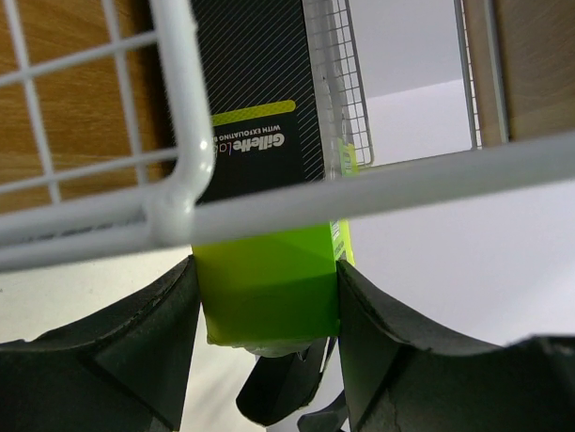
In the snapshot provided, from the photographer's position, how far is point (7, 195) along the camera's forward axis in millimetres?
278

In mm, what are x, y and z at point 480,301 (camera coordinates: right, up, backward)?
(388, -172, -739)

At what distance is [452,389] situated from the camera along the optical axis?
0.050 metres

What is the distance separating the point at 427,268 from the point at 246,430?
49.0cm

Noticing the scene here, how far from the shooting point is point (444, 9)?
25.25 inches

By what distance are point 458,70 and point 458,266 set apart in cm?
38.6

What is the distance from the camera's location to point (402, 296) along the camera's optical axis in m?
0.780

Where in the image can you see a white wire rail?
(183,133)

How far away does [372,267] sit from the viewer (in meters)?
0.794

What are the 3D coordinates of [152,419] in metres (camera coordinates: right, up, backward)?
(-0.033, -0.050, -0.089)

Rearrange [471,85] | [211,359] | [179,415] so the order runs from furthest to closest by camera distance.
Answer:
1. [211,359]
2. [471,85]
3. [179,415]

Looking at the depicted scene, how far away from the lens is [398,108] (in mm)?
765

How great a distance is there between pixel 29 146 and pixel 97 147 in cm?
6.0

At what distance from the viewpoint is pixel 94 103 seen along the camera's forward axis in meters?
0.346

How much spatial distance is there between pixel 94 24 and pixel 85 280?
263 mm

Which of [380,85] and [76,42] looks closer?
[76,42]

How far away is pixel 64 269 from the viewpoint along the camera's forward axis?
1.240 ft
